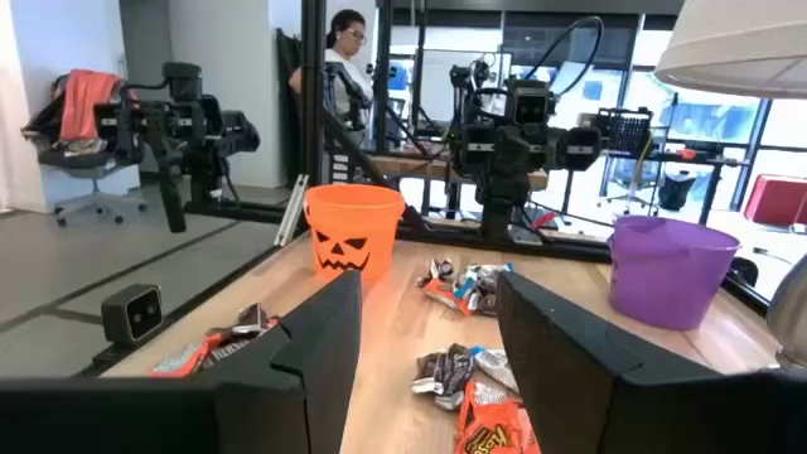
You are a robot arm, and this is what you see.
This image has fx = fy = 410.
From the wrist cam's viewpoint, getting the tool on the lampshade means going up.
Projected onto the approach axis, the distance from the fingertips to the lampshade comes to 13.0 cm.
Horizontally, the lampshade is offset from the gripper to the right.
